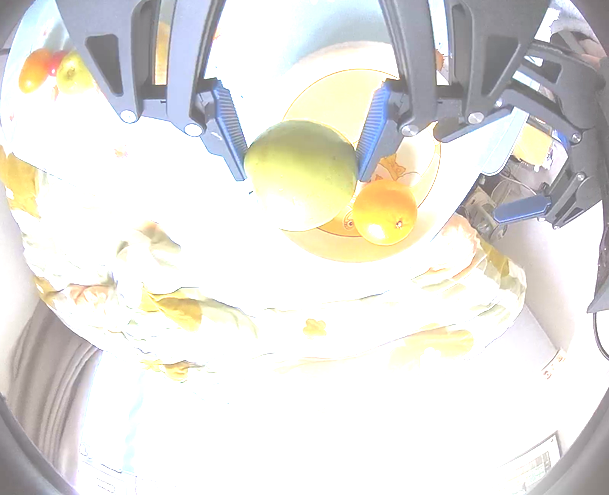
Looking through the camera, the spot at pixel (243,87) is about 160mm away.
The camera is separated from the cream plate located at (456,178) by 190mm.
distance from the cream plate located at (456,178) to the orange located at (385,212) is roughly 95mm
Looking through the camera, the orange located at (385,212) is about 177mm away.
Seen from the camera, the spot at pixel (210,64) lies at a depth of 145mm.
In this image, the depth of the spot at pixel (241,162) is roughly 99mm.
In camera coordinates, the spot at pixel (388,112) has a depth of 70mm.
